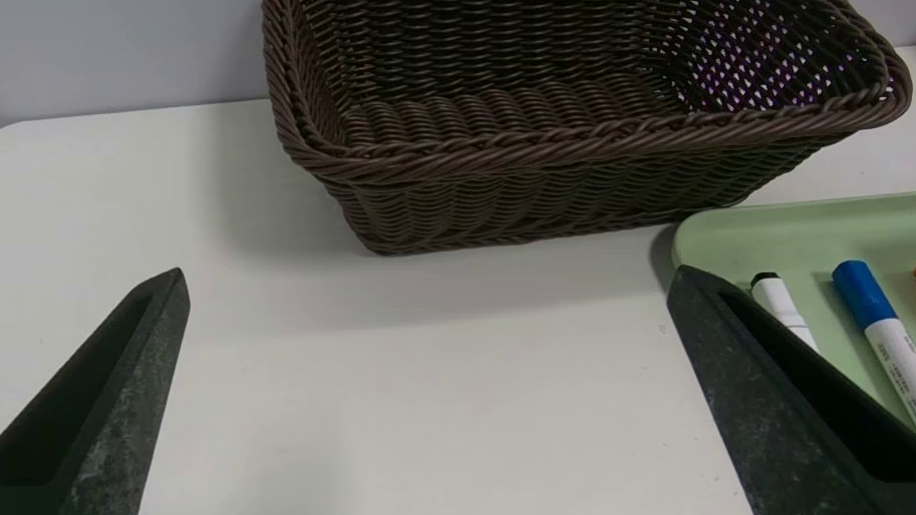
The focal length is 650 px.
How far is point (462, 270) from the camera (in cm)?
36.3
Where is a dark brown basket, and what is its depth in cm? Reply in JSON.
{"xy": [578, 96], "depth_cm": 43.7}
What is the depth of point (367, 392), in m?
0.320
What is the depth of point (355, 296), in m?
0.356
